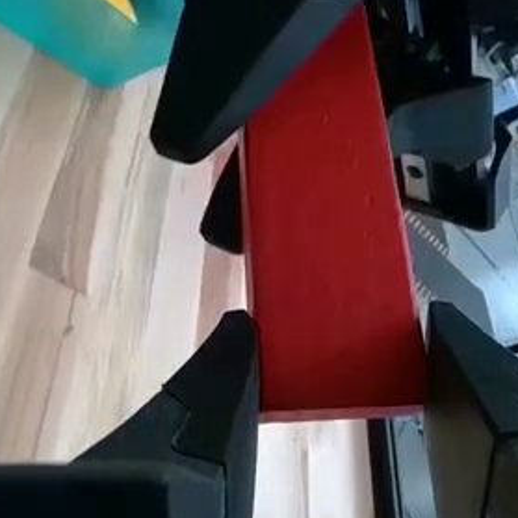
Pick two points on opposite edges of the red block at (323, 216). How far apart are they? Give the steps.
Actual span ~ 2.9 cm
Edge pixels: (245, 226), (400, 208)
Span in the image = sqrt((400 - 245)**2 + (226 - 208)**2) = 156 px
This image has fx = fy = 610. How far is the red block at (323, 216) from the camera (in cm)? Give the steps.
Distance from the camera = focal length * actual span / span in the image = 610 * 2.9 / 156 = 11.3 cm
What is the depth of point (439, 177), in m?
0.197
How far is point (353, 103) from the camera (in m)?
0.117
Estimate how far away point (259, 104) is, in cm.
10.6
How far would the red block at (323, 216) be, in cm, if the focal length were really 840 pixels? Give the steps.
Distance from the camera = focal length * actual span / span in the image = 840 * 2.9 / 156 = 15.6 cm
